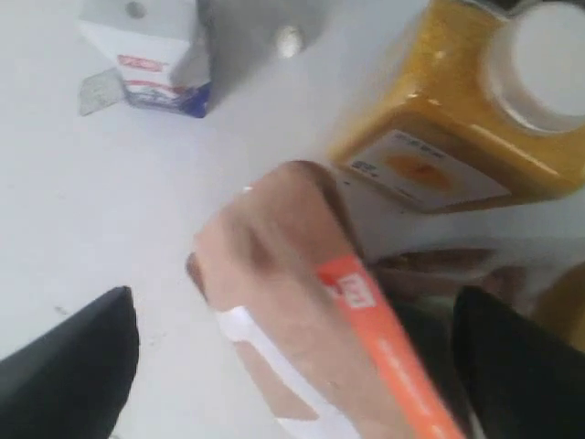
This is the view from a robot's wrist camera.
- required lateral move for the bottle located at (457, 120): right
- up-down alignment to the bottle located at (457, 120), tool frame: 4 cm up
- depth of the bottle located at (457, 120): 17 cm
